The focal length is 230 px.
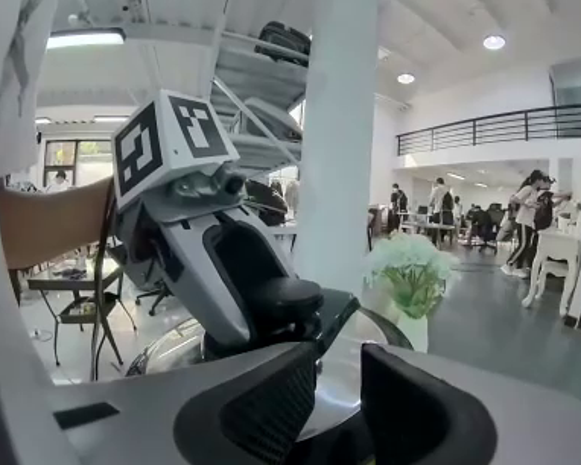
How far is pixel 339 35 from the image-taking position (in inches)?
32.84

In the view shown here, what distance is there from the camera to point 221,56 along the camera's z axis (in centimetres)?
99.0

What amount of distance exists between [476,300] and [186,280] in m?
2.708

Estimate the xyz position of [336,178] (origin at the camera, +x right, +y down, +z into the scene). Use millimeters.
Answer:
(187, -225, 923)

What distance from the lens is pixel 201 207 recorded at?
0.178m

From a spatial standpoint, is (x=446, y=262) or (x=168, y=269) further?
(x=446, y=262)

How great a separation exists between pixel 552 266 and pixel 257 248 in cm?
299.2

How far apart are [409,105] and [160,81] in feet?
23.259

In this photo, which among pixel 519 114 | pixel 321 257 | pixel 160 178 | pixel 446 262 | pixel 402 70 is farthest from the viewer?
pixel 402 70

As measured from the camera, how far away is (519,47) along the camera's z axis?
3054 mm

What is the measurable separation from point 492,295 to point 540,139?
15.747 feet

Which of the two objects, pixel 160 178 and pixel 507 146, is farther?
pixel 507 146

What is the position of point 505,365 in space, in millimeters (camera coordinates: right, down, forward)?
(1318, 876, 943)

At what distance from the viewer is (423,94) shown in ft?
19.429

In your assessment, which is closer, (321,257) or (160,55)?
(321,257)

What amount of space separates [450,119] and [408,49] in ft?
8.042

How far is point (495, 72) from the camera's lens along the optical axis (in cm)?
389.1

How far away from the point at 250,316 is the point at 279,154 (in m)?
1.350

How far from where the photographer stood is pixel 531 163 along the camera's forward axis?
351.8 centimetres

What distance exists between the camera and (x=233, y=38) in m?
0.917

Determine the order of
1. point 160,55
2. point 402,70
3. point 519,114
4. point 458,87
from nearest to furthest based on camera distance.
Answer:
point 160,55, point 519,114, point 458,87, point 402,70

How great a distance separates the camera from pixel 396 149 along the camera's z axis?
672.6 centimetres

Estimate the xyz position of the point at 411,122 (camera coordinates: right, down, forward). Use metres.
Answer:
(3.843, -3.690, 6.445)
